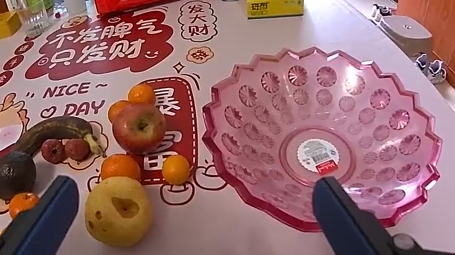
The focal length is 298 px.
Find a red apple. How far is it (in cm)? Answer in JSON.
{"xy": [140, 128], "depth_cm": 34.6}
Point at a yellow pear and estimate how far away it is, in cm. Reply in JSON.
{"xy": [119, 211], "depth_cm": 26.1}
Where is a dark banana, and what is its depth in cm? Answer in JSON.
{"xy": [56, 132], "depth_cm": 38.6}
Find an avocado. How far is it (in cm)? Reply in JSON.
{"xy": [13, 174], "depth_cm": 30.5}
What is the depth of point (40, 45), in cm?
66.0
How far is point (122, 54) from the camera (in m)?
0.57
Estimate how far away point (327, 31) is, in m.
0.58
